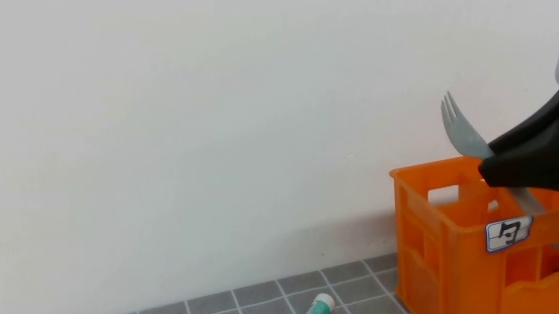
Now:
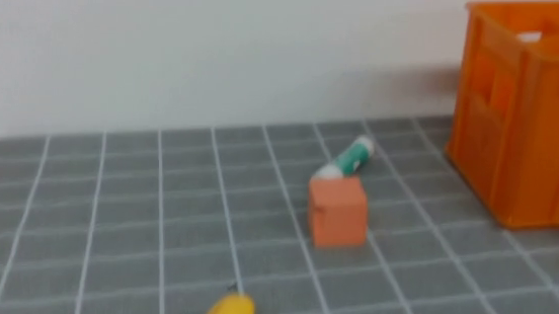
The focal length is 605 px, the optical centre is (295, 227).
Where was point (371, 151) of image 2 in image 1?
[331, 306]
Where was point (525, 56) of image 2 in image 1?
[444, 227]
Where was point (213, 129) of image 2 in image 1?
[186, 301]
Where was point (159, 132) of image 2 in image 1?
[137, 313]
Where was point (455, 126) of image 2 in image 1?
[400, 272]
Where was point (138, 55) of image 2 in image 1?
[110, 251]
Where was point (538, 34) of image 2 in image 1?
[456, 188]
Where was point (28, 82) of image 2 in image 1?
[12, 292]
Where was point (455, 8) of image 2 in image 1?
[382, 165]
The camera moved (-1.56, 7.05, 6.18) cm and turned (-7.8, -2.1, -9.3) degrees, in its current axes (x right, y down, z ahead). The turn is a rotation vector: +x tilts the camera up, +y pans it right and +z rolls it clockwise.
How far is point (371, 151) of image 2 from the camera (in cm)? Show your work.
Match in image 1: (331, 306)
Lens distortion: small
With the camera's turn undone = (331, 306) rotated by (7.8, 2.1, 9.3) degrees = (346, 230)
Parallax in y = 230 - 151 = 79 px
Pixels from centre = 230 - 227 = 3 px
Depth = (focal length * move down - pixels from centre * move ahead) / parallax = (605 * 7.05 - 3 * 6.18) / 79 = (4265.25 - 18.54) / 79 = 4246.71 / 79 = 53.8 cm
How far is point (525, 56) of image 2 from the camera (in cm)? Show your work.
Match in image 1: (444, 227)
Lens distortion: small
With the camera's turn undone = (444, 227) rotated by (7.8, 2.1, 9.3) degrees = (473, 171)
Parallax in y = 171 - 56 = 115 px
Pixels from centre = 171 - 227 = -56 px
Depth = (focal length * move down - pixels from centre * move ahead) / parallax = (605 * 7.05 - (-56) * 6.18) / 115 = (4265.25 - (-346.08)) / 115 = 4611.33 / 115 = 40.1 cm
